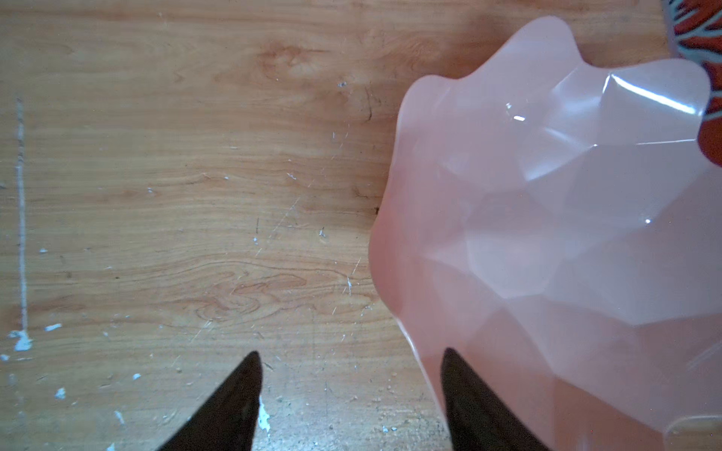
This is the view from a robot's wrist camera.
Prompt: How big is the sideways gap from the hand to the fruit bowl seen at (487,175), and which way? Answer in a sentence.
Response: Seen from the wrist camera, the fruit bowl seen at (487,175) is offset from the fingertips by 11.8cm to the right.

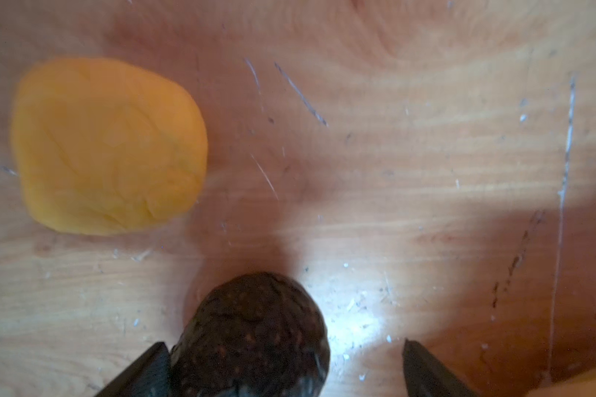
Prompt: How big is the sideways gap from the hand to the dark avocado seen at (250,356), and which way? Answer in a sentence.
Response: Seen from the wrist camera, the dark avocado seen at (250,356) is offset from the fingertips by 1.2cm to the left.

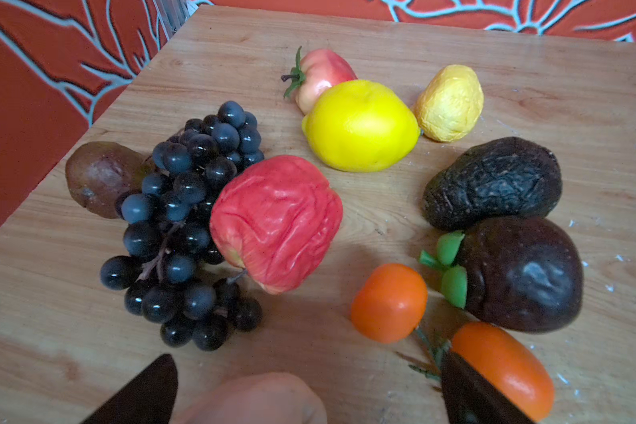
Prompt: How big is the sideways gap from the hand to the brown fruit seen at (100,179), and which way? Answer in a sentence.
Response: Seen from the wrist camera, the brown fruit seen at (100,179) is offset from the fingertips by 12.9cm to the left.

